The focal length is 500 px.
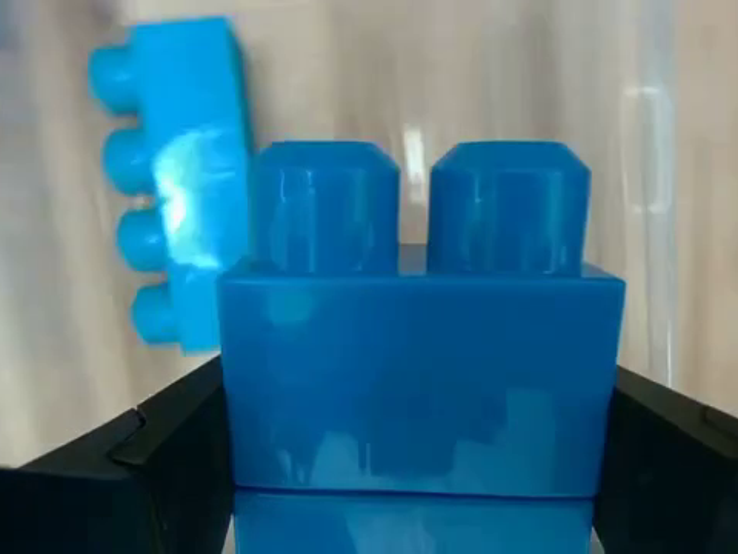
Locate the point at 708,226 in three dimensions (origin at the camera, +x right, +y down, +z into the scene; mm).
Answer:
(170, -25, 250)

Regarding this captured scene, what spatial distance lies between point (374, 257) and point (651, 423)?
1.85 inches

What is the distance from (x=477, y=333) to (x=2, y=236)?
0.767ft

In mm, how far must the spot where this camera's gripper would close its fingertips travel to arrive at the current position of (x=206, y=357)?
153

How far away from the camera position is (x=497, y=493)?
82mm

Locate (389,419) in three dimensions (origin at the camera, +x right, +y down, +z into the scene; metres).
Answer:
(0.003, 0.023, 0.080)

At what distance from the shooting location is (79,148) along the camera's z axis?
21.8 cm

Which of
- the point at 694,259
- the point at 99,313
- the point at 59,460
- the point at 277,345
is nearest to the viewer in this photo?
the point at 59,460

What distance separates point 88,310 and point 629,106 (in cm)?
27.2

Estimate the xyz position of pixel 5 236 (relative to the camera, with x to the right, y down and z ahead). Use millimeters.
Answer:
(-164, -18, 220)

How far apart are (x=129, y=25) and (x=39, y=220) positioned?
3.75 inches

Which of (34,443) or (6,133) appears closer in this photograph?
(6,133)

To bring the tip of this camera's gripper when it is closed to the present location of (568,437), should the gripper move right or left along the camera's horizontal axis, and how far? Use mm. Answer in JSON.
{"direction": "right", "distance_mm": 24}

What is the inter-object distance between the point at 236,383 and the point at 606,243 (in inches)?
8.60

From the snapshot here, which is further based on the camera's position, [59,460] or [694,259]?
[694,259]

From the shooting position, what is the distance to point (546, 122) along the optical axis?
0.235 metres

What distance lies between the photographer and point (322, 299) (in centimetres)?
7.6

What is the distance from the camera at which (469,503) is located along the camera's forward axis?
0.083 meters

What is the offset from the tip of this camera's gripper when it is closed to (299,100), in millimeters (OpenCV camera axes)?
(-40, -99, 114)

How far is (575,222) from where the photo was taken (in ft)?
0.248

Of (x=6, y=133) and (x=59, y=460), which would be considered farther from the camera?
(x=6, y=133)

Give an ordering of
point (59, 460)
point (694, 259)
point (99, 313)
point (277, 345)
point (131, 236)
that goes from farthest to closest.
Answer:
1. point (694, 259)
2. point (99, 313)
3. point (131, 236)
4. point (277, 345)
5. point (59, 460)

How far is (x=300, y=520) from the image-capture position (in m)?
0.085

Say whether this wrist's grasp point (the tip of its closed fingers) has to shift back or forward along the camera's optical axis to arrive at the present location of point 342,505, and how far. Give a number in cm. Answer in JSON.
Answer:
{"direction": "back", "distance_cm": 2.6}

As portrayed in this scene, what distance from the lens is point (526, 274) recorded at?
0.246 ft

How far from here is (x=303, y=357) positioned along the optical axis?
78mm

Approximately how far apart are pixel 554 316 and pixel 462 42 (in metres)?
0.188
